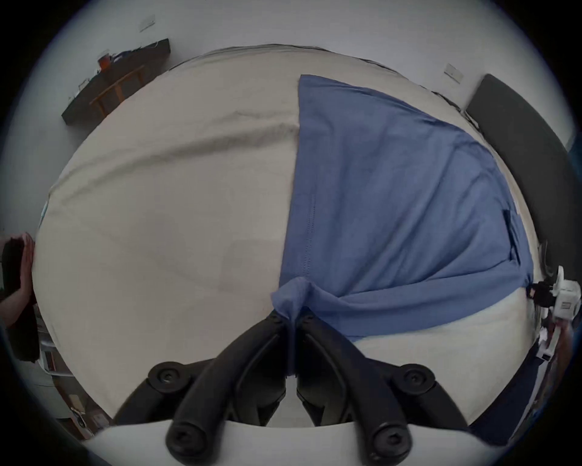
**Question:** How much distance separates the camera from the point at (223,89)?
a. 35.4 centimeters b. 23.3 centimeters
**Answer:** b.

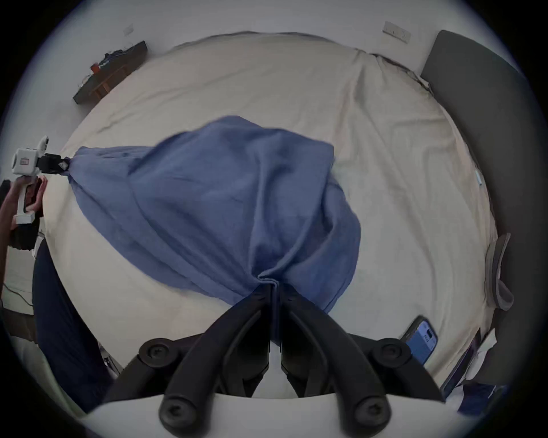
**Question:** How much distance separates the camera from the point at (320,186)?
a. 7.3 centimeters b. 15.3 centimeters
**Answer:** b.

